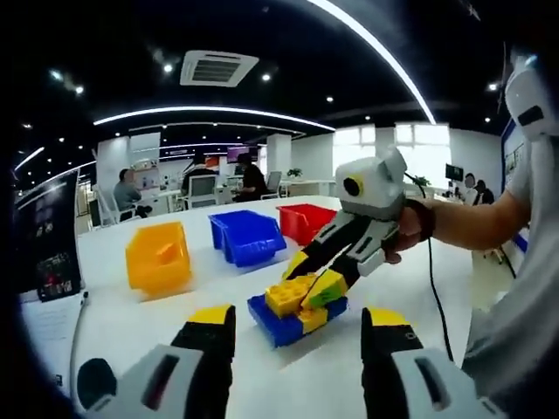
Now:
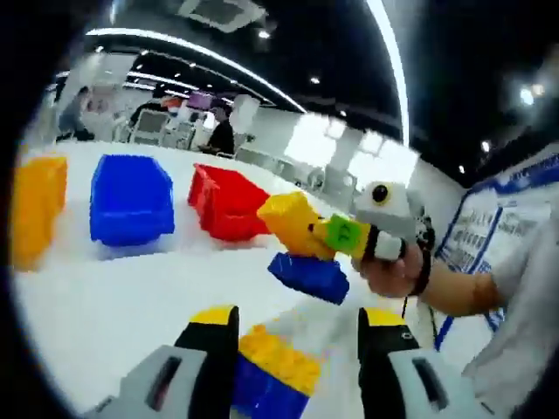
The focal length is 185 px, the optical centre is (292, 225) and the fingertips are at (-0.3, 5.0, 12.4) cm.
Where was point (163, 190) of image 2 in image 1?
[271, 226]
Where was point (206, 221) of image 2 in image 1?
[301, 237]
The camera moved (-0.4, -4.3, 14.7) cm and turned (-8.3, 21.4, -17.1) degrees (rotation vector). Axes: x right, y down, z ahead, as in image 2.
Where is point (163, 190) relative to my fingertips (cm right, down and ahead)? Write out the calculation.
Match in image 1: (271, 226)
Lens distortion: too large to triangulate
Depth by eye ~ 19.0 cm
Right of the camera ~ -16.4 cm
Down from the camera ~ -4.4 cm
Offset = (right, down, depth) - fingertips = (-16.4, -4.4, 19.0) - (-0.3, 5.0, 12.4) = (-16.1, -9.4, 6.6) cm
Is that point where the fingertips would close? no
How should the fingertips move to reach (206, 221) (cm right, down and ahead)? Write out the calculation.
Match in image 1: (301, 237)
Lens distortion: too large to triangulate
Depth by eye ~ 26.7 cm
Right of the camera ~ -13.5 cm
Down from the camera ~ -0.6 cm
Offset = (right, down, depth) - fingertips = (-13.5, -0.6, 26.7) - (-0.3, 5.0, 12.4) = (-13.2, -5.6, 14.3) cm
Is that point where the fingertips would close? no
